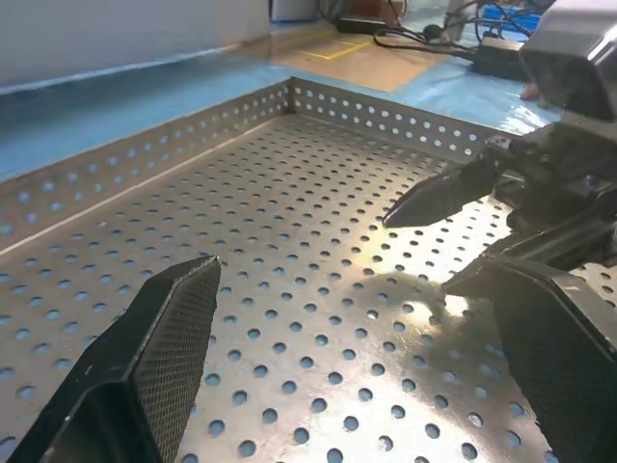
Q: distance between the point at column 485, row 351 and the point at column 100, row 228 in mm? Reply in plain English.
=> Straight-line distance, the point at column 485, row 351 to the point at column 100, row 228: 233 mm.
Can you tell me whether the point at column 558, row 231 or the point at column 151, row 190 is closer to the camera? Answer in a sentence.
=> Looking at the point at column 558, row 231 and the point at column 151, row 190, what sits nearer the lens is the point at column 558, row 231.
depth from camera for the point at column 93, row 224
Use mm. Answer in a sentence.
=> The point at column 93, row 224 lies at roughly 242 mm from the camera.
